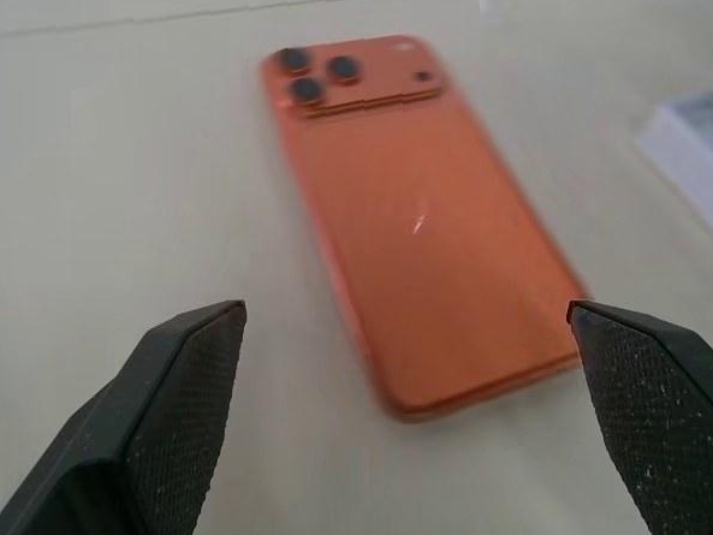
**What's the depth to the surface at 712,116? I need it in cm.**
Roughly 21.0 cm.

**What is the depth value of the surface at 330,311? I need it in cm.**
Close to 15.2 cm.

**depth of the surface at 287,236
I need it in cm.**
It's roughly 17.0 cm from the lens.

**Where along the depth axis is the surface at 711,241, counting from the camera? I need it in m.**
The camera is 0.185 m from the surface at 711,241.

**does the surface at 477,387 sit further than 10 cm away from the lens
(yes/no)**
Yes.

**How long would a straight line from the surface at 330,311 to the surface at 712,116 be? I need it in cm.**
19.7 cm

